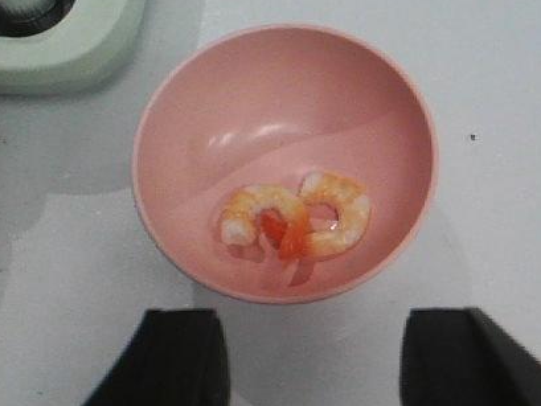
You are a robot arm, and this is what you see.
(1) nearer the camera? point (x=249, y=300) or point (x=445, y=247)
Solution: point (x=249, y=300)
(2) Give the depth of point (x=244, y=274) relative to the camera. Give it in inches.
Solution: about 12.2 inches
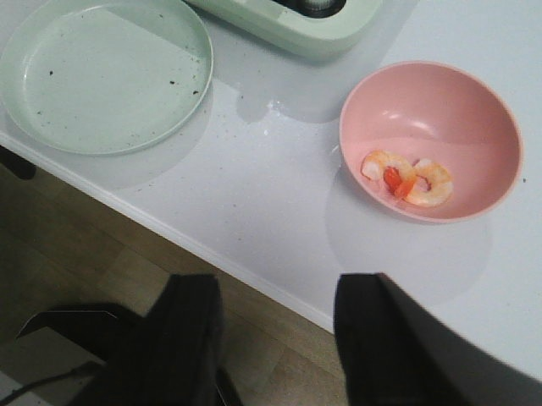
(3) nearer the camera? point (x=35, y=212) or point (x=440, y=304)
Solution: point (x=440, y=304)
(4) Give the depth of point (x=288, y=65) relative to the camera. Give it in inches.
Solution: about 15.7 inches
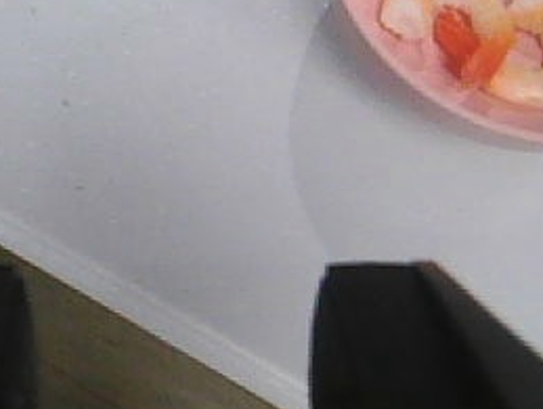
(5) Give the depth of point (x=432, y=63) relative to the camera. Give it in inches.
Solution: about 13.8 inches
